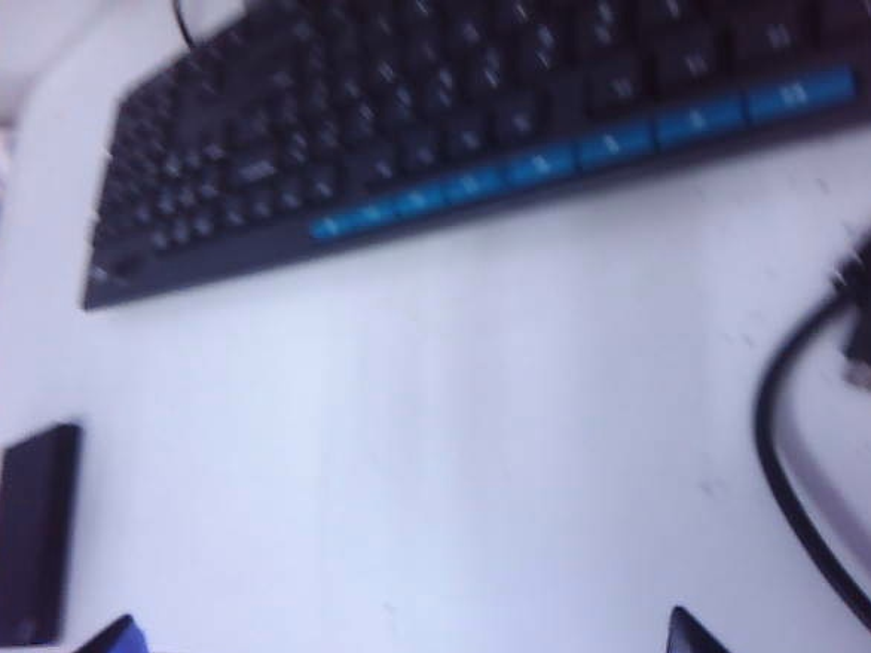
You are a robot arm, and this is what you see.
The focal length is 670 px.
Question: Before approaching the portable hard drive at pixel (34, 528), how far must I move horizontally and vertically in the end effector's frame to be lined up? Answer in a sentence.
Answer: To center the portable hard drive at pixel (34, 528) on the tool axis, the gripper moves 9 inches left and 8 inches down.

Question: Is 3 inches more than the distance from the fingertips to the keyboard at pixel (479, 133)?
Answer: No

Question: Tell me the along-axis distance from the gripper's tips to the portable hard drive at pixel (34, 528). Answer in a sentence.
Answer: The portable hard drive at pixel (34, 528) is 8 inches ahead.

